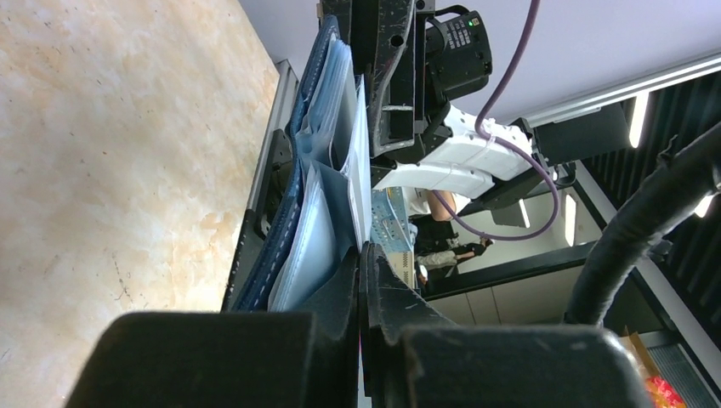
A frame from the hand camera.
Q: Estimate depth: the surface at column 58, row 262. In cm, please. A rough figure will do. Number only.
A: 20
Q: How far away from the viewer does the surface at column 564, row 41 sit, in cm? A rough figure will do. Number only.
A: 67
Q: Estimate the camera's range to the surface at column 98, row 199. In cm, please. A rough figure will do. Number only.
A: 24
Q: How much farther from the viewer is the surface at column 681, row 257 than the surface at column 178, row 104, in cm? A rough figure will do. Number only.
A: 308
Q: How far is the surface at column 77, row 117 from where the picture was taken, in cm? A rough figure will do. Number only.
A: 24
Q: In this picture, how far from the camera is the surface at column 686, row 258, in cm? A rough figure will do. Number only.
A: 337
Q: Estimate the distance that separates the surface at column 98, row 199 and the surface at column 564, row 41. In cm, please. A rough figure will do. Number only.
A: 75
